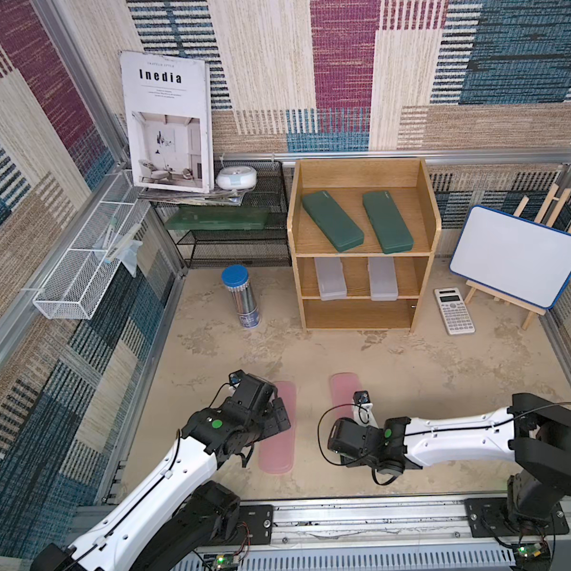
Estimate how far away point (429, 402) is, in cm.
92.5
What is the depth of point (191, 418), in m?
0.58
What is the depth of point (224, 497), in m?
0.67
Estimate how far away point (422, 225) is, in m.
0.86
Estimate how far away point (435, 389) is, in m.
0.94
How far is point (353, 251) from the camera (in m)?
0.81
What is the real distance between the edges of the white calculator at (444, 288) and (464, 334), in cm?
16.7
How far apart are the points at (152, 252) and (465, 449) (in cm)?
102.9
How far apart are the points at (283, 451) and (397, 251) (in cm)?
53.2
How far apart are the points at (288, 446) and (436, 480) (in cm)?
34.6
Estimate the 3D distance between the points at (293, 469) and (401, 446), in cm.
35.6
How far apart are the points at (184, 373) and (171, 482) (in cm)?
52.8
